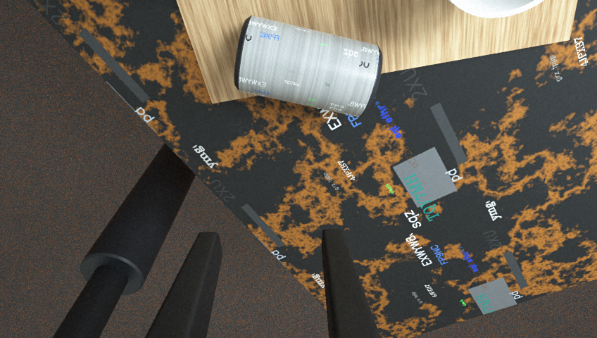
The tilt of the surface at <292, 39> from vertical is 35 degrees.
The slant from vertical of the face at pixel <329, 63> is 58 degrees.
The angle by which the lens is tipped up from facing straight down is 33 degrees.
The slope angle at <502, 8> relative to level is 87 degrees.
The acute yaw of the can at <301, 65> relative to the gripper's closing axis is 14 degrees.
